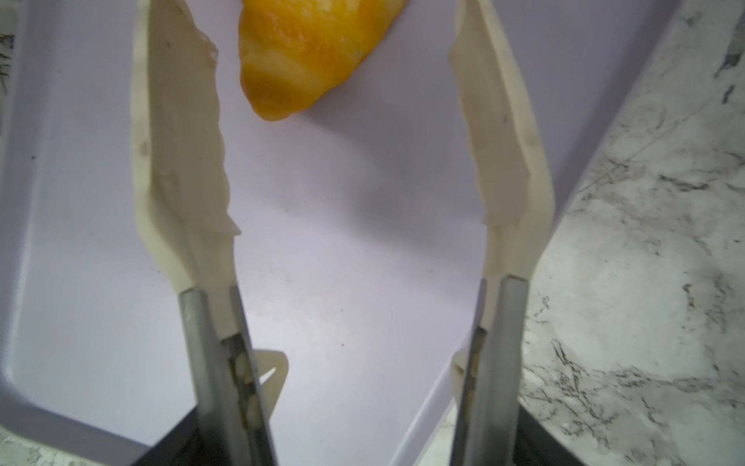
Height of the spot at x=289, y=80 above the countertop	1.2 in
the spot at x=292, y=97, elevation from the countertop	1.1 in
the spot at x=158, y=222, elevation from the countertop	3.3 in
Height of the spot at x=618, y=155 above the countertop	0.0 in
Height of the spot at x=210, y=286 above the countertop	3.2 in
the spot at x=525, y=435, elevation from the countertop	3.8 in
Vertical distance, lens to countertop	5.8 in
